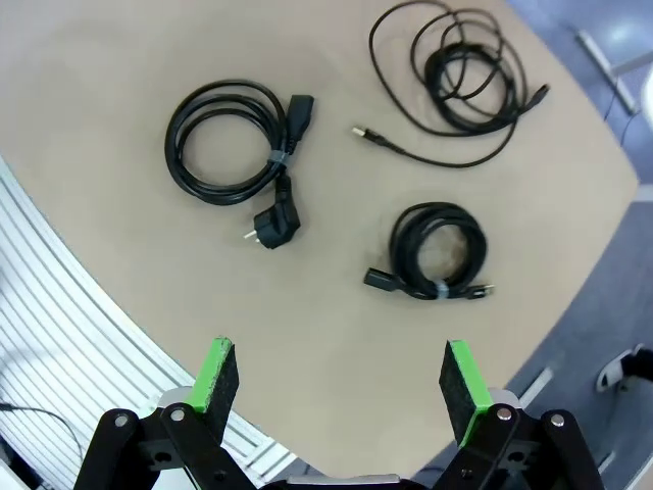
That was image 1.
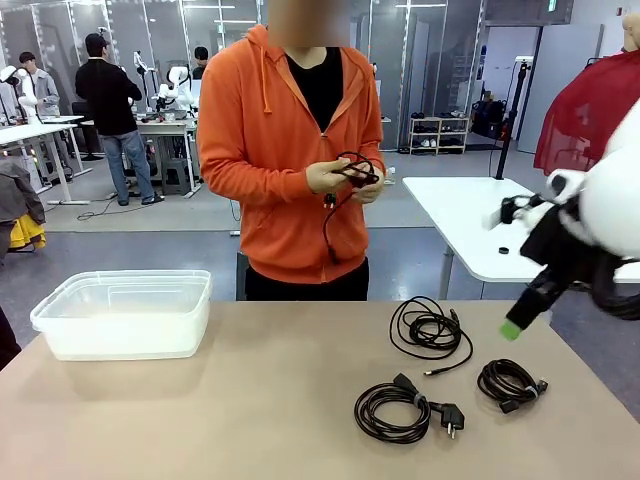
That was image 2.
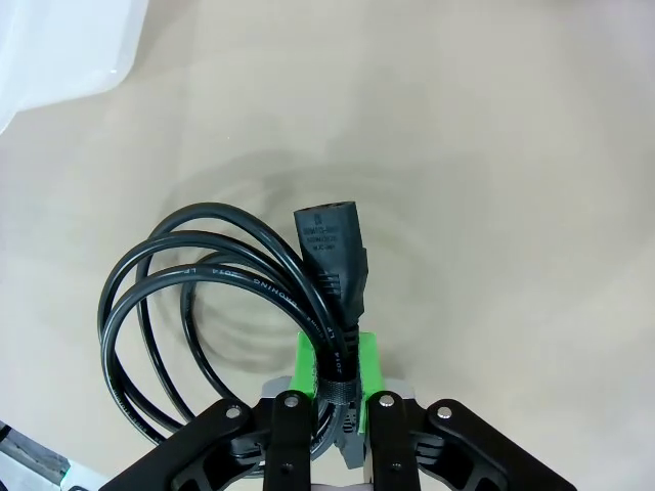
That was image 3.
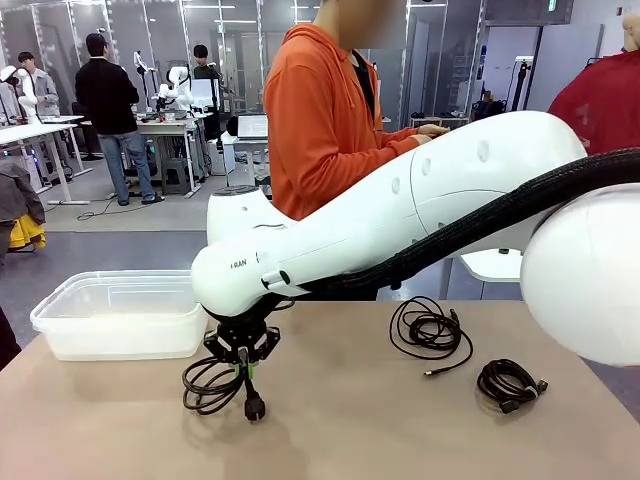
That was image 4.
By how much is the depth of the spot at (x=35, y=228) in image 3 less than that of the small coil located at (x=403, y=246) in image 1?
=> 0.164 m
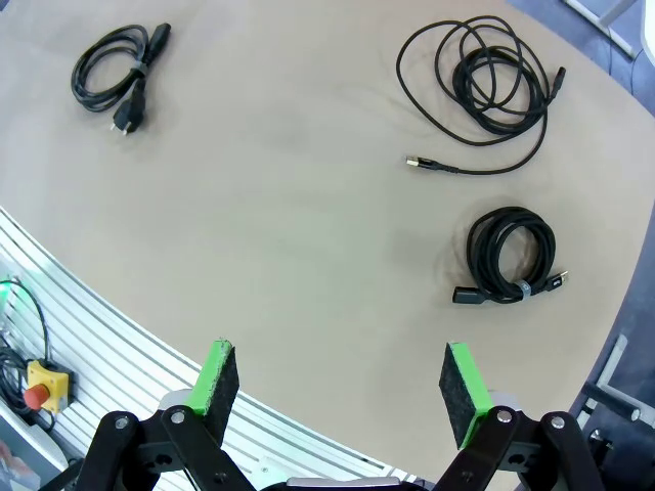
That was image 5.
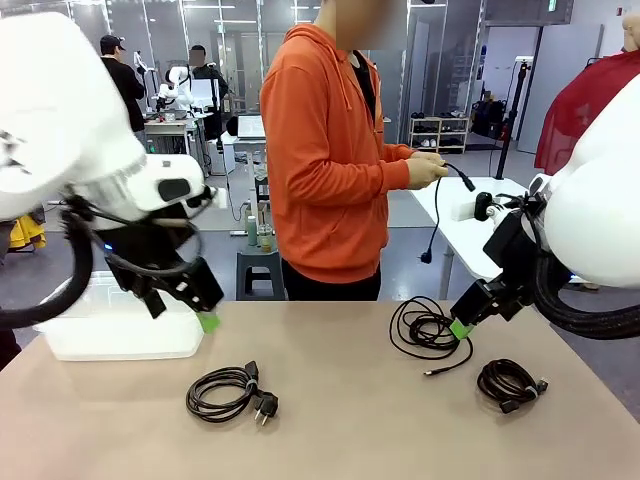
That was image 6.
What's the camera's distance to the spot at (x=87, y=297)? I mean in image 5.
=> approximately 0.535 m
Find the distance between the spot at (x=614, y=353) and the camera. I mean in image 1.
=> approximately 1.418 m
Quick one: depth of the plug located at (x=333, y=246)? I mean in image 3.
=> approximately 0.126 m
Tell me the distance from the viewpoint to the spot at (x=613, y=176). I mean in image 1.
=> approximately 0.400 m
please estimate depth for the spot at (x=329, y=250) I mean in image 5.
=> approximately 0.384 m
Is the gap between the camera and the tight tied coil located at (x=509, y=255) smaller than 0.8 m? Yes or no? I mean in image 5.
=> yes
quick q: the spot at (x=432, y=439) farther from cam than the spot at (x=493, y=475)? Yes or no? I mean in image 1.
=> yes
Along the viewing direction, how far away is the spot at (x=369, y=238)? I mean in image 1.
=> approximately 0.375 m
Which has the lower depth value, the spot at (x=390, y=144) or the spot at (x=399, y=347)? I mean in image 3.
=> the spot at (x=390, y=144)
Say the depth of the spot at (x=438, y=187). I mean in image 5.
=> approximately 0.382 m
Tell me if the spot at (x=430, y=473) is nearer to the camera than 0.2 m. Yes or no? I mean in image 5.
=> no
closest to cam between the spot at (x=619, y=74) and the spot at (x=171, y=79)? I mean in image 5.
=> the spot at (x=171, y=79)
